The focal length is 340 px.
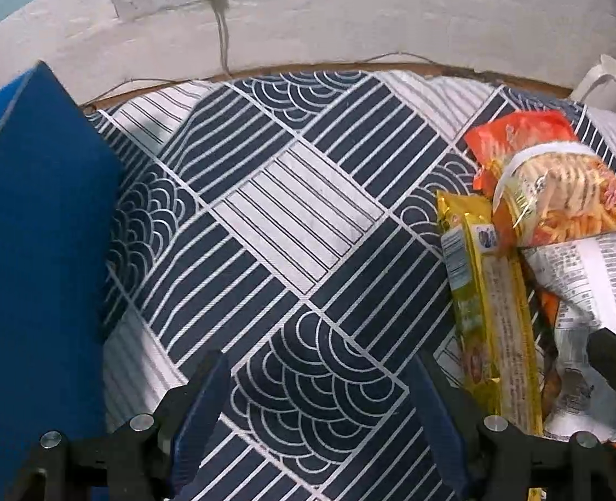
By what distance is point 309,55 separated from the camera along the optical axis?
698mm

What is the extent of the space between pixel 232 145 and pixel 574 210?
19.8 centimetres

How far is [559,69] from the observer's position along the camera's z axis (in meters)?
0.626

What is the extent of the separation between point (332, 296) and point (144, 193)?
0.139 m

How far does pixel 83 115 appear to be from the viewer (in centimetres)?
16.7

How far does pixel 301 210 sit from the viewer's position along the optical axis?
0.630 feet

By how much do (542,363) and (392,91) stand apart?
0.658 feet

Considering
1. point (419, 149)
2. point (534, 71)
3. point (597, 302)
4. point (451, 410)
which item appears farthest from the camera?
point (534, 71)

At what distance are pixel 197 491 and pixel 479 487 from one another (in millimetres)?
137

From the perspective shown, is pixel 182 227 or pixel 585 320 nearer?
pixel 585 320

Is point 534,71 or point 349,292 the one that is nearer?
point 349,292

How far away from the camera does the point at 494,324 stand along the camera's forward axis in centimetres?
14.5

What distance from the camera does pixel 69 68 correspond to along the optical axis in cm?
61.0

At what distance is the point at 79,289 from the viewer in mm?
156

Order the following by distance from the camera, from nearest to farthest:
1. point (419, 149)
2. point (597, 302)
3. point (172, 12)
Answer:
point (597, 302) → point (419, 149) → point (172, 12)

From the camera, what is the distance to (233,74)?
74.0 centimetres

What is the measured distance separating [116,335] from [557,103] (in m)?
0.380

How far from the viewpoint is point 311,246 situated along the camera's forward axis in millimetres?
185

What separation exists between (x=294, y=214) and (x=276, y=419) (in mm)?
111

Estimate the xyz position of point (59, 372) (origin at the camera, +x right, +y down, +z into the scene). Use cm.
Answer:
(-12.4, 5.8, 12.5)

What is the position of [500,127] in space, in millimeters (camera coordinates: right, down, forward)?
(124, -82, 183)

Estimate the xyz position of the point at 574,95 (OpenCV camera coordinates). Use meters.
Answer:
(0.632, -0.387, 0.552)

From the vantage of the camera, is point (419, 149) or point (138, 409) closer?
point (138, 409)
